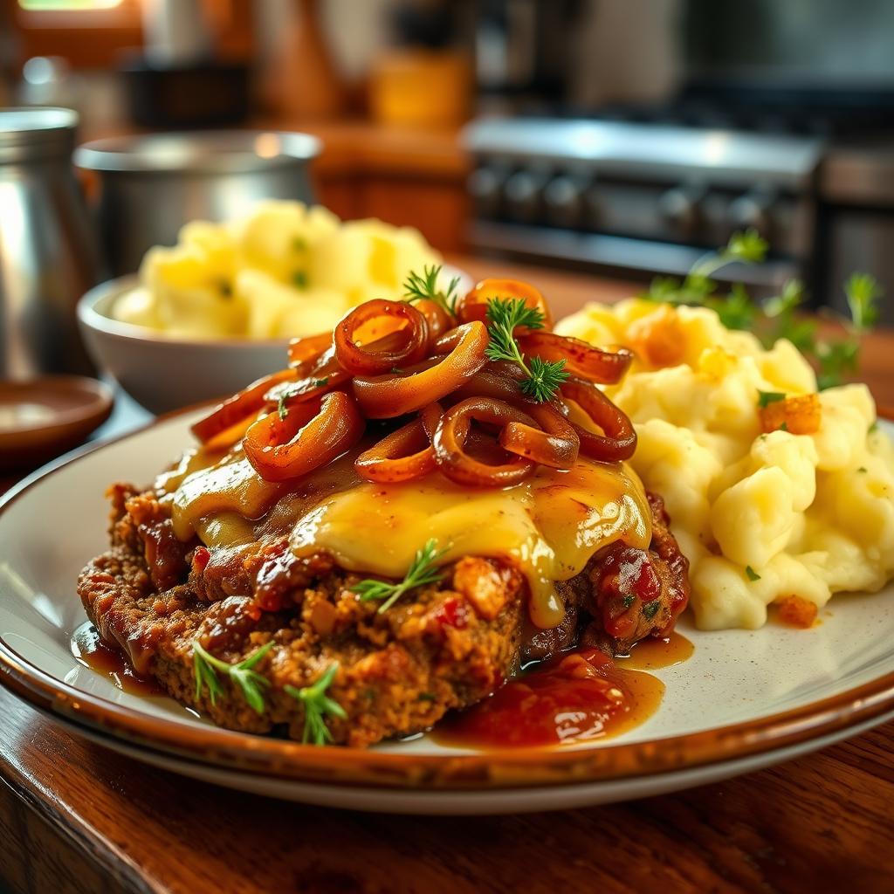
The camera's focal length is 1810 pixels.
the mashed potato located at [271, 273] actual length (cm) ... 12
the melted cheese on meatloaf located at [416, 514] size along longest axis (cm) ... 13
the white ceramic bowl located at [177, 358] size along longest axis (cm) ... 14
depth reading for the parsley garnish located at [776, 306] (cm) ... 64
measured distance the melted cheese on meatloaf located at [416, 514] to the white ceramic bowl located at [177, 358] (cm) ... 19
